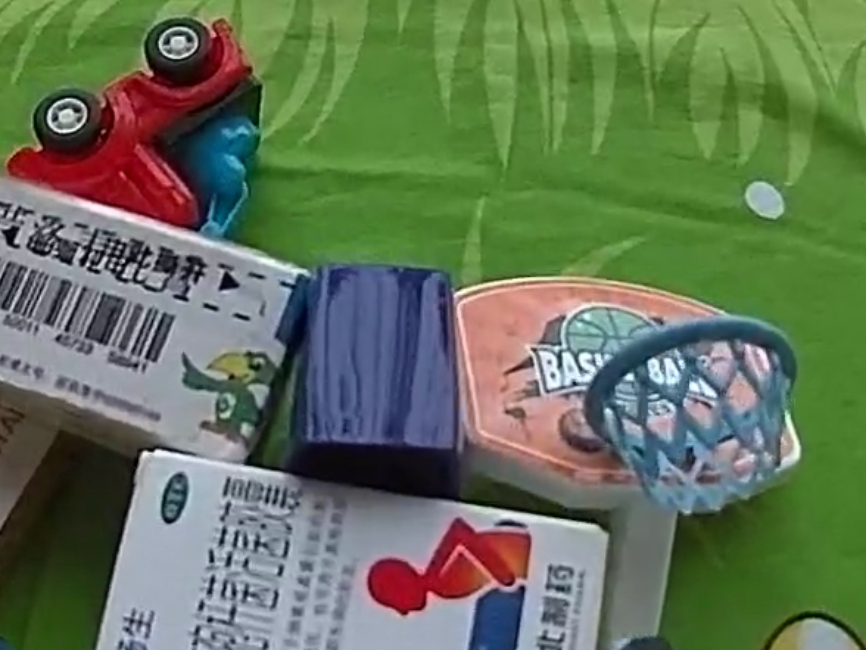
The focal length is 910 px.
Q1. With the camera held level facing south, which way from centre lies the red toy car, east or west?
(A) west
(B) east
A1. (B) east

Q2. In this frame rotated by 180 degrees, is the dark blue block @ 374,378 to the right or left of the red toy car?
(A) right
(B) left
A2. (B) left

